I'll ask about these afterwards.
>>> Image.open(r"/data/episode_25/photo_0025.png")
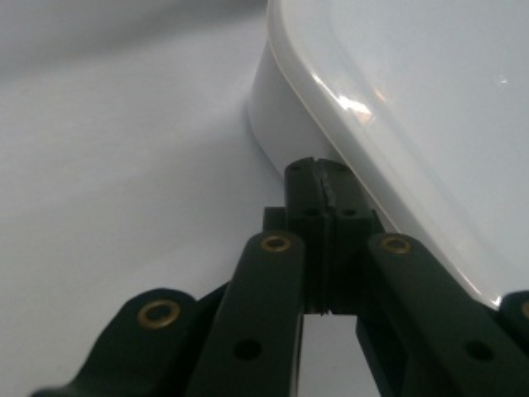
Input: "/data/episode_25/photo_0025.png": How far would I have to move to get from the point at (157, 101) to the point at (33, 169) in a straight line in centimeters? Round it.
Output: around 5 centimetres
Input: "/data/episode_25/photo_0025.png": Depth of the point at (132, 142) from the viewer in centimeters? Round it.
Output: around 14 centimetres
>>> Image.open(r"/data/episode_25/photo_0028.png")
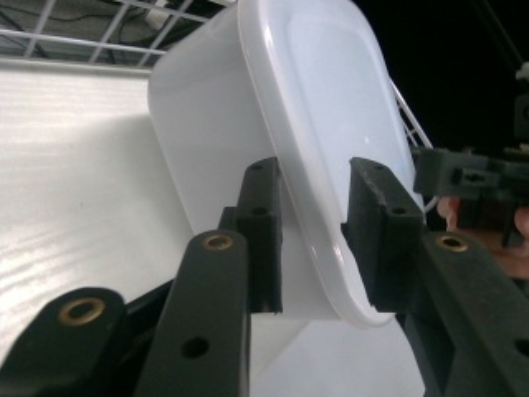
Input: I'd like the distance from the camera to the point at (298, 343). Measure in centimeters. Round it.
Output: around 44 centimetres
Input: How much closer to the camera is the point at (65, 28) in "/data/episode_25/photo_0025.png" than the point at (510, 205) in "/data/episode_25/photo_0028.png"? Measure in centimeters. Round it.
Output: 6 centimetres
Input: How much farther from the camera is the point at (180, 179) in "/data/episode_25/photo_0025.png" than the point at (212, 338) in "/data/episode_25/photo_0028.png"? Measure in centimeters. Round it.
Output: 8 centimetres
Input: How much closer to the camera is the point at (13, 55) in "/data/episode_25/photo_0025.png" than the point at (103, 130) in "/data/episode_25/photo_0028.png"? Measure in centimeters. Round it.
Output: 22 centimetres
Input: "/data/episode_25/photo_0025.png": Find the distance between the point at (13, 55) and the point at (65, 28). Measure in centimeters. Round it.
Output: around 2 centimetres
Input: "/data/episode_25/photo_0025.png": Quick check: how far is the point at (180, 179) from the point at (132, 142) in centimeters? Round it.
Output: around 2 centimetres
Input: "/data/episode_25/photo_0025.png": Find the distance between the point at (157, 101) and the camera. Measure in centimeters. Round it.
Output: around 14 centimetres
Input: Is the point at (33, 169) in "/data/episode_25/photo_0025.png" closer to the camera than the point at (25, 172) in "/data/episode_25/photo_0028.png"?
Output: yep
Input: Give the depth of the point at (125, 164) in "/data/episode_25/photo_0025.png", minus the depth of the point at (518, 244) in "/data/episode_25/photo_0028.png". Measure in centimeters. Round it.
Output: -7 centimetres
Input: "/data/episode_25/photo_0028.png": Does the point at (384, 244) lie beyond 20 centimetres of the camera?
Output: nope
